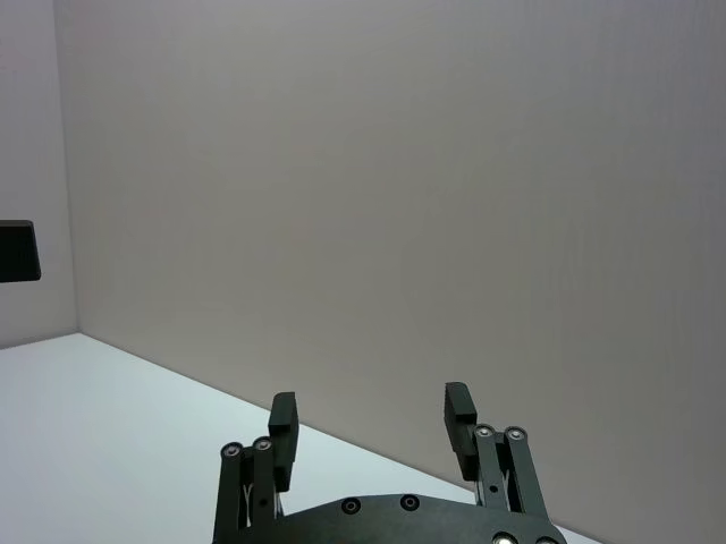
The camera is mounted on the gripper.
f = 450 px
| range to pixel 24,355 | 24.8 inches. |
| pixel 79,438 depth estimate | 17.9 inches. |
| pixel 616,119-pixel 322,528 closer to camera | Pixel 322,528. |
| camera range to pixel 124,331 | 26.7 inches. |
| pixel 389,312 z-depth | 16.9 inches. |
